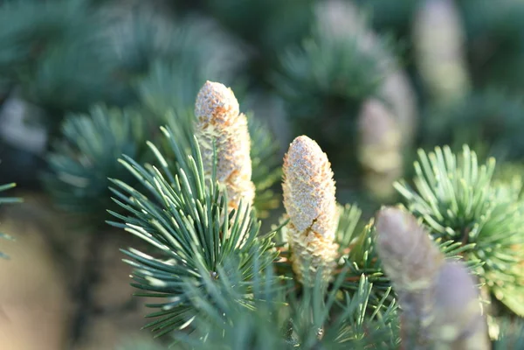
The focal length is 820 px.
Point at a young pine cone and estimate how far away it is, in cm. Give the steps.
Pixel: (310, 209)
Edges: (303, 136), (313, 279)
Apparent span = √((313 − 303)² + (279 − 136)²) = 143 px
Real span ≈ 3.7 cm
Depth = focal length × real span / apparent span = 820 × 3.7 / 143 = 21.2 cm
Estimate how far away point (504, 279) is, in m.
0.231
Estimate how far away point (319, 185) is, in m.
0.209
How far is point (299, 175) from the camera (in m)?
0.207
